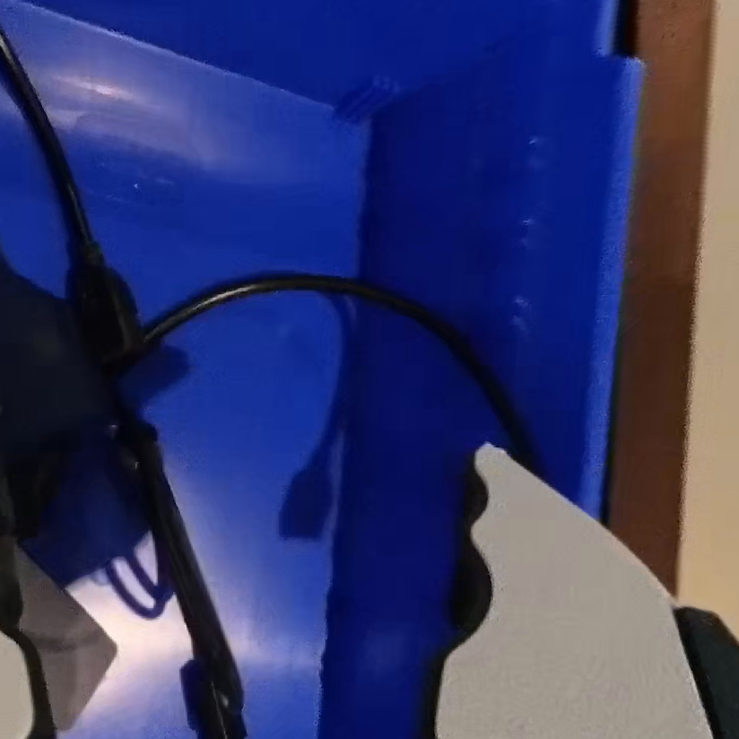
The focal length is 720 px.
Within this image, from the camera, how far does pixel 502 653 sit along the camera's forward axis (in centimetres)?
8.0

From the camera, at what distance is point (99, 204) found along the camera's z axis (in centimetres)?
23.2

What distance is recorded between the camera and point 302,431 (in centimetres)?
26.4

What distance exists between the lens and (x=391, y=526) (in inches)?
9.78

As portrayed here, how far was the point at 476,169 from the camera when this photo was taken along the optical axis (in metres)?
0.25

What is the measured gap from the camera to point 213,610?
226 millimetres

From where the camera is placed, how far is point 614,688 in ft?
0.25
